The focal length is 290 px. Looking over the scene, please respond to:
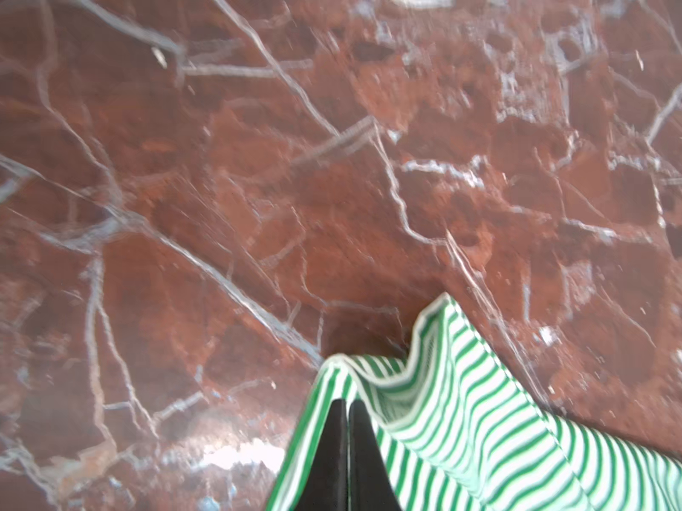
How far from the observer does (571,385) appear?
182mm

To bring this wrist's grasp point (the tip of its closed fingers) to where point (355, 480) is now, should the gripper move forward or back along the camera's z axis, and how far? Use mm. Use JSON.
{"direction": "back", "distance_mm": 30}

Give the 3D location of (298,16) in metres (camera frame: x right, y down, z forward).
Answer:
(-0.025, -0.135, 0.174)

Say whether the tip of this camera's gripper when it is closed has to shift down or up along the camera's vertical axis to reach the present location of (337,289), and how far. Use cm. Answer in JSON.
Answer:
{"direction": "up", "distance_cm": 3.2}

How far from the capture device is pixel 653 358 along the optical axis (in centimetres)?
19.0

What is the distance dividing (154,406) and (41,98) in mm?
162

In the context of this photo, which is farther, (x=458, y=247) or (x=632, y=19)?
(x=632, y=19)

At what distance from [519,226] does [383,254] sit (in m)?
0.094

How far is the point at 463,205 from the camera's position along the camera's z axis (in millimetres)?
180

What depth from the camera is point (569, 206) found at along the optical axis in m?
0.188

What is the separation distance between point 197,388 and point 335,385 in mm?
74

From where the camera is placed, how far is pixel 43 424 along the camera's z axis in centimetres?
14.9

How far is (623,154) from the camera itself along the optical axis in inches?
7.70

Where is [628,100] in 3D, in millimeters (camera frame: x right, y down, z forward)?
(209, -105, 198)

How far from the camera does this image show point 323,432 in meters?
0.078

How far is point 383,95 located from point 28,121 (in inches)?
7.53

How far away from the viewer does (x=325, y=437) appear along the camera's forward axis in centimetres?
7.7

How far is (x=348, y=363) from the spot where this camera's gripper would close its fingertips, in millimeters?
69

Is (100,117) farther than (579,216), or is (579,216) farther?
(579,216)

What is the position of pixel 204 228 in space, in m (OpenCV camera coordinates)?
(-0.075, -0.014, 0.162)

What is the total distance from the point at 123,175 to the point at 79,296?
0.063 m

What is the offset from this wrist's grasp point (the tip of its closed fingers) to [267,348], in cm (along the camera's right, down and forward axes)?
(-4.4, -0.2, 6.8)

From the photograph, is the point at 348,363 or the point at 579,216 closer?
the point at 348,363

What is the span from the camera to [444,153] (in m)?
0.180
